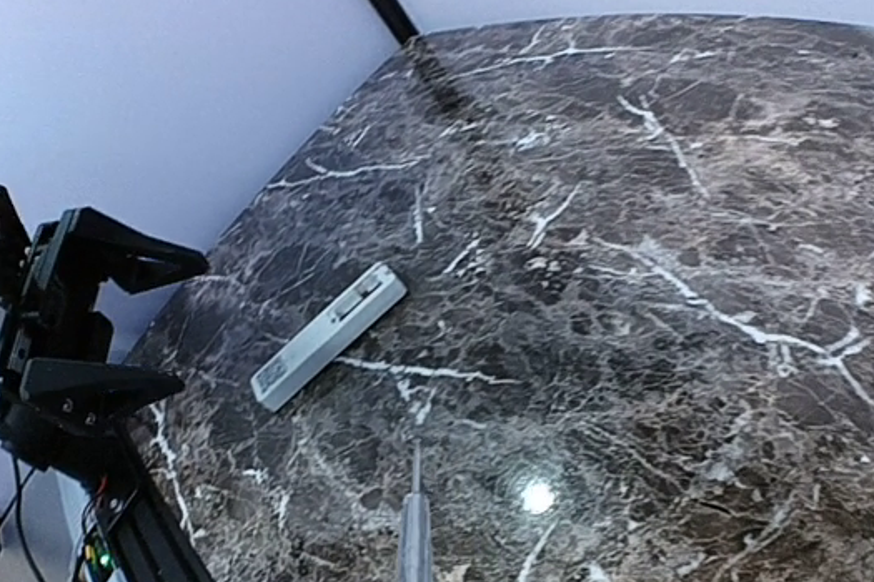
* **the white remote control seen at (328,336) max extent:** 15.1 cm
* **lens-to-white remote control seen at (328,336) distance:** 44.8 cm
